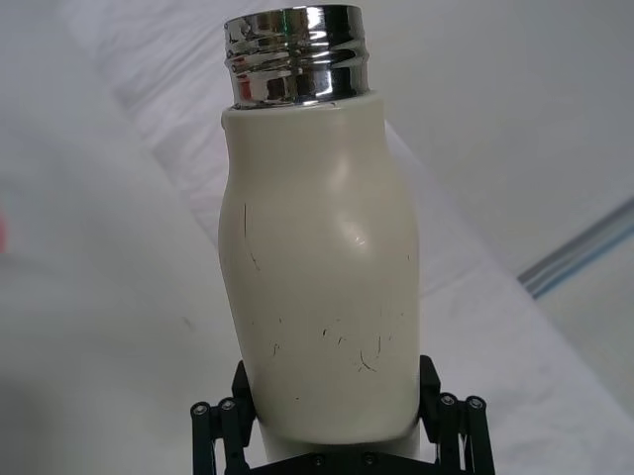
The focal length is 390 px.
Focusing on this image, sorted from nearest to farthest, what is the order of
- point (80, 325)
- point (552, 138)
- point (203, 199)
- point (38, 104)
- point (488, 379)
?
point (80, 325), point (38, 104), point (488, 379), point (203, 199), point (552, 138)

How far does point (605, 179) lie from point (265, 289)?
79.1 centimetres

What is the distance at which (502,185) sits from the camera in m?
0.717

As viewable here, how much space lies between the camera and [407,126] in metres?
0.723

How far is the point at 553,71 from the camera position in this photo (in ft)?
2.234

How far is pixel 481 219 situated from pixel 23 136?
69.3 centimetres

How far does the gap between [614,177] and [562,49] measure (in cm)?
24.5

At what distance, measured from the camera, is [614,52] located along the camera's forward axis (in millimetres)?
670

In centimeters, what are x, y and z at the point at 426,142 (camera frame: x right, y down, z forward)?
(19.7, -18.9, 72.3)

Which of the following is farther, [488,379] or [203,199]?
[203,199]

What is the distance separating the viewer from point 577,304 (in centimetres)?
70.2

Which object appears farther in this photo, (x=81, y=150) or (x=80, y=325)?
(x=81, y=150)

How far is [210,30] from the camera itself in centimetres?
64.2

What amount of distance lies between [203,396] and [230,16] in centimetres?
59.1

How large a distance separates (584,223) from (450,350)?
39.3cm

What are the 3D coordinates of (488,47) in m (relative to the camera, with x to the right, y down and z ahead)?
(0.298, -0.346, 0.683)

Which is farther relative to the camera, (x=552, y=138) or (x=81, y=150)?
(x=552, y=138)

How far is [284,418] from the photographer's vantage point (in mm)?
143

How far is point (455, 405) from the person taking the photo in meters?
0.148

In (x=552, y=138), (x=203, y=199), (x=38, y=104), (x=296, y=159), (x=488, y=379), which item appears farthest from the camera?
(x=552, y=138)

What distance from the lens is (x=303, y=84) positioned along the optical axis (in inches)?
4.24

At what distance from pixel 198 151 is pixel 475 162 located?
1.617 feet

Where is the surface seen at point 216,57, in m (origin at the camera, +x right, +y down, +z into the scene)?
(-0.171, -0.307, 0.638)
